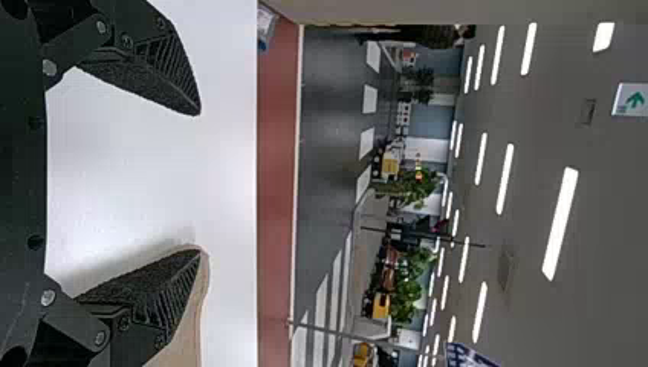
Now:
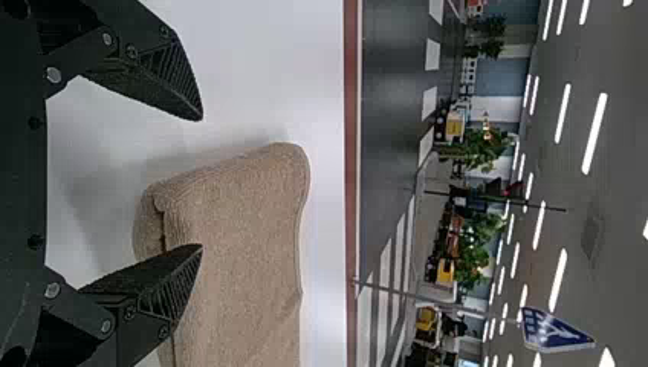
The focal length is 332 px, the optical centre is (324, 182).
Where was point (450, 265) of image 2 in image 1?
[385, 299]
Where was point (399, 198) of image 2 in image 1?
[336, 234]
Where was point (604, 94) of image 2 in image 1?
[511, 144]
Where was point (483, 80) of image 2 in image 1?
[416, 123]
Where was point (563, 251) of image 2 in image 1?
[483, 284]
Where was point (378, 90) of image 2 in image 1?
[317, 130]
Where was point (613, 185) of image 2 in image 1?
[520, 225]
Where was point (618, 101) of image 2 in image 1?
[525, 151]
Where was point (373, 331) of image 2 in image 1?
out of view
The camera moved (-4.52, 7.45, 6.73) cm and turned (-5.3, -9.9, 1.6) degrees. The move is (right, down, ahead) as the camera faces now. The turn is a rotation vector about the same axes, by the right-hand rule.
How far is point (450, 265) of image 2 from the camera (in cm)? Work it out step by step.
Same point in image 1: (385, 299)
Lens distortion: small
Corrected for the turn = (385, 299) rotated by (5.3, 9.9, -1.6) degrees = (447, 268)
Parallax in x = 447 − 450 = -3 px, too small to triangulate
Depth ≈ 888.5 cm
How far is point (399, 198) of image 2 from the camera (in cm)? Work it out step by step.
Same point in image 1: (336, 234)
Lens distortion: small
Corrected for the turn = (336, 234) rotated by (5.3, 9.9, -1.6) degrees = (395, 202)
Parallax in x = 395 − 399 = -4 px, too small to triangulate
Depth ≈ 519.7 cm
